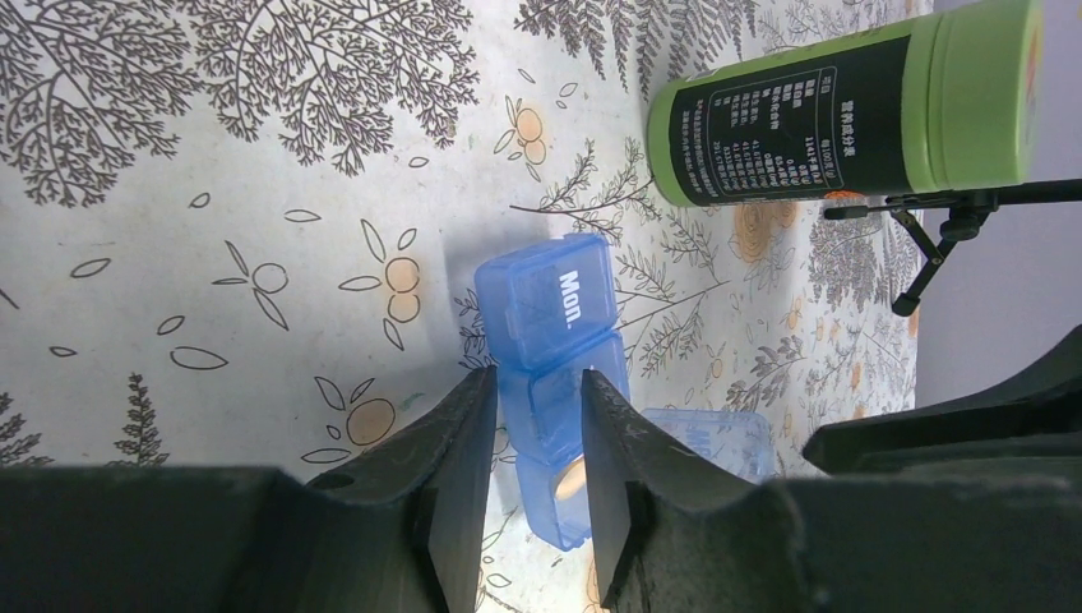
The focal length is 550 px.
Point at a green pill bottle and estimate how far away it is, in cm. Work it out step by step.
Pixel: (884, 111)
Endpoints: (841, 38), (853, 196)
Size in pixels = √((853 − 841)² + (196 − 38)²) = 158 px
Real size ≈ 4.6 cm
Depth = focal length × real size ÷ size in pixels = 550 × 4.6 ÷ 158 = 16.0 cm
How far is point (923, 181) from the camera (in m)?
0.155
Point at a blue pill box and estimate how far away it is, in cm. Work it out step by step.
Pixel: (546, 293)
Endpoints: (534, 245), (564, 356)
Size in pixels = √((564 − 534)² + (356 − 245)²) = 115 px
Real size ≈ 3.1 cm
Depth = focal length × real size ÷ size in pixels = 550 × 3.1 ÷ 115 = 14.8 cm
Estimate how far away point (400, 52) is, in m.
0.132
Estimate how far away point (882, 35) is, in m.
0.151
